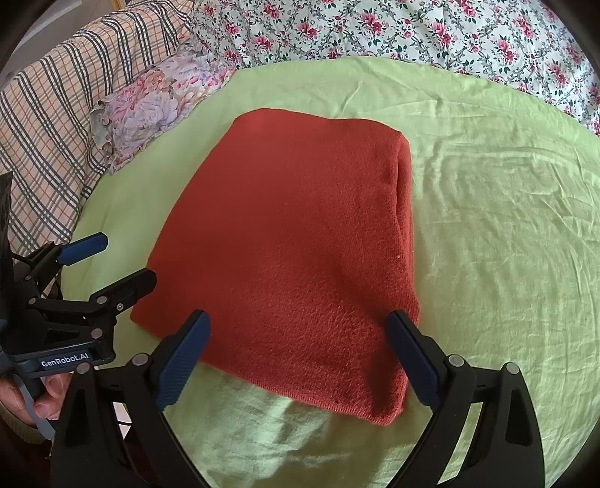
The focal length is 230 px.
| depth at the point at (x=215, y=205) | 20.4 cm |
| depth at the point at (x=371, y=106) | 30.5 cm |
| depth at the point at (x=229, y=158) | 23.8 cm |
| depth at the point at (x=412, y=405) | 10.7 cm |
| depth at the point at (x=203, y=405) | 13.9 cm |
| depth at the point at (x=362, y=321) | 12.7 cm |
